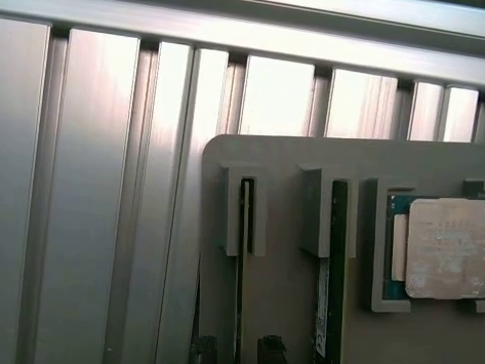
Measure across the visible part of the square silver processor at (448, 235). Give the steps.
True size ≈ 4.3 cm
Opposite edges: (448, 198), (448, 298)
Apparent size = 298 - 198 = 100 px
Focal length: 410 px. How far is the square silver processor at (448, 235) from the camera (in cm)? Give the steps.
Distance from the camera = focal length · true size / apparent size = 410 · 4.3 / 100 = 17.6 cm
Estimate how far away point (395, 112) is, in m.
0.189
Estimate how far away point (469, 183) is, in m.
0.180
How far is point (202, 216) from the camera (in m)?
0.181
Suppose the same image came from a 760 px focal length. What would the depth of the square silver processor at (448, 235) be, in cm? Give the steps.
Distance from the camera = focal length · true size / apparent size = 760 · 4.3 / 100 = 32.7 cm
